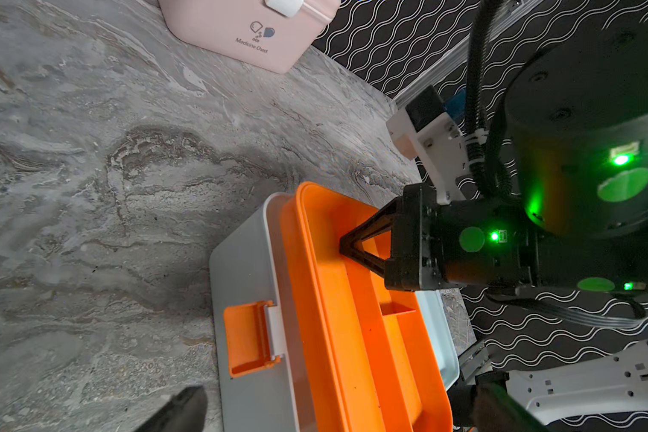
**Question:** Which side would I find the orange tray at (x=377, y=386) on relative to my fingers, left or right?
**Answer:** right

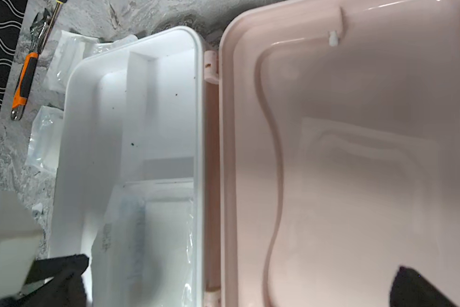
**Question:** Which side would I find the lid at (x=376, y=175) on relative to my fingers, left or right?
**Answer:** right

